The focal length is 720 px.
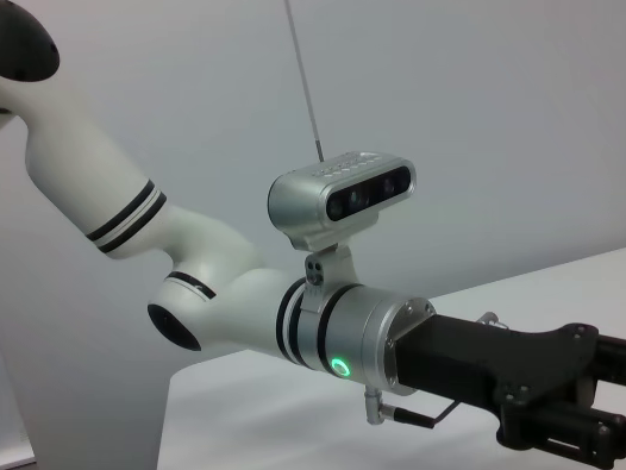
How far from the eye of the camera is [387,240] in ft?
3.040

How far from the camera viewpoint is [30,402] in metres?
0.890

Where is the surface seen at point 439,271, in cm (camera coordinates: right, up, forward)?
(16.6, -4.8, 94.3)

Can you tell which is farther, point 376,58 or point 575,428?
point 376,58

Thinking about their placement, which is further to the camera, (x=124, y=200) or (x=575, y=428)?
(x=124, y=200)

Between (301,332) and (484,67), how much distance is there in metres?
0.528

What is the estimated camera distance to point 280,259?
0.910m

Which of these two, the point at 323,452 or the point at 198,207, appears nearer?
the point at 323,452

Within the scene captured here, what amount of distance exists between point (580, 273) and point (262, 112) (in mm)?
445

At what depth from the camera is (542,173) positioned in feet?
3.074

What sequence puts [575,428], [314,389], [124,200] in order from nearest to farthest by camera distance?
[575,428] < [124,200] < [314,389]

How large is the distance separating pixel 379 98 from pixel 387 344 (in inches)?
19.10

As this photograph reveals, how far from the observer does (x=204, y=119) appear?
86.5cm

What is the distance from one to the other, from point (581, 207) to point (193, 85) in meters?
0.525

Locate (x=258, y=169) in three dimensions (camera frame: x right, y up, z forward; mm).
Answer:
(-67, 81, 885)

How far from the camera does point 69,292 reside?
869 mm

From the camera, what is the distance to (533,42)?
2.963ft

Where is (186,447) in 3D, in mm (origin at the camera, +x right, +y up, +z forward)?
(-119, -200, 685)

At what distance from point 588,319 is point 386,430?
0.271 m

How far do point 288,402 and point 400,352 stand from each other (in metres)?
0.288

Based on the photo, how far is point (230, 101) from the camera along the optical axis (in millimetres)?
865

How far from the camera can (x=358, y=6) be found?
863 mm

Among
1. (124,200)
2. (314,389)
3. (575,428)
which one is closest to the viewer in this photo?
(575,428)
